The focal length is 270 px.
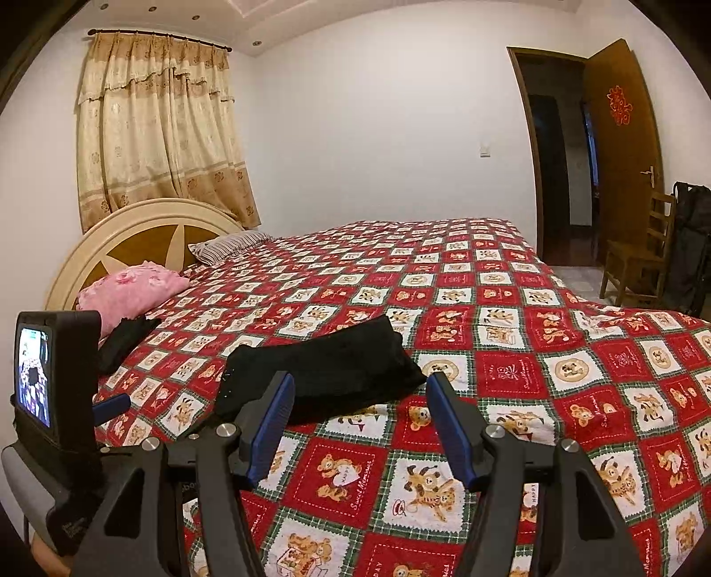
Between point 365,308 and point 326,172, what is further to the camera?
point 326,172

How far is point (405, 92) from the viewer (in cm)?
174.7

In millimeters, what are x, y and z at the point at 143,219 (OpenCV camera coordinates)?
(-1324, -530, 1239)

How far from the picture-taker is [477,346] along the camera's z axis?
1.261ft

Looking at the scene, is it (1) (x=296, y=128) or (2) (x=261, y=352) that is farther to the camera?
(1) (x=296, y=128)

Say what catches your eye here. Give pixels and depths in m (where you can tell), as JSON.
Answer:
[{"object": "wooden door", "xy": [626, 146]}, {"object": "bed", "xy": [511, 283], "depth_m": 0.552}]

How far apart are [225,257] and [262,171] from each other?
114.3cm

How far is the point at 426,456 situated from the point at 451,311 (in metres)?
0.313

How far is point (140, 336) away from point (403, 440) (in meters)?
0.818

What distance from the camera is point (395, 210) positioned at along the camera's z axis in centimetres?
219.7

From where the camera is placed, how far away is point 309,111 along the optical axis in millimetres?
1959

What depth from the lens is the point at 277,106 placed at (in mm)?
1968

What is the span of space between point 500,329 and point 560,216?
3.820 m

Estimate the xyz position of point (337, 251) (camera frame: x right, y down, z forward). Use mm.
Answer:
(-88, -229, 1135)

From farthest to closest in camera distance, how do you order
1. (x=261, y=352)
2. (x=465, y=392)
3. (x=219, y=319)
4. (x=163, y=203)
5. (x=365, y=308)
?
(x=163, y=203)
(x=219, y=319)
(x=365, y=308)
(x=261, y=352)
(x=465, y=392)

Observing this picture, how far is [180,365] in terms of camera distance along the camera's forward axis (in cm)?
49.4

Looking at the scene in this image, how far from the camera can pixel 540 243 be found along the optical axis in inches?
78.93

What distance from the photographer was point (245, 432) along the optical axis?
7.4cm
